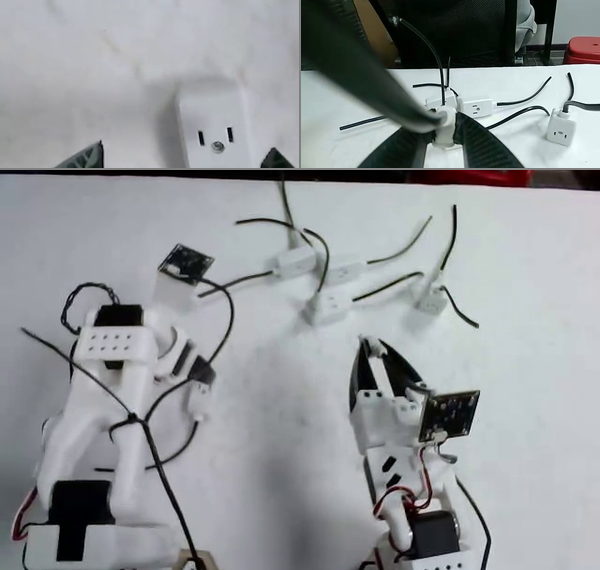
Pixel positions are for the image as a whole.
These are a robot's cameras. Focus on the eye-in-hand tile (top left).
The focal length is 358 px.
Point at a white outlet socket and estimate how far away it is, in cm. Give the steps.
Location: (214, 137)
Endpoints: (183, 144), (248, 134)
Size in the image = sqrt((248 - 183)**2 + (144 - 134)**2) = 66 px
Real size ~ 2.7 cm
Depth = focal length * real size / size in the image = 358 * 2.7 / 66 = 14.6 cm
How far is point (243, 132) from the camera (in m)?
0.151
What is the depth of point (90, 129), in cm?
16.3
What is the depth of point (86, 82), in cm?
15.7
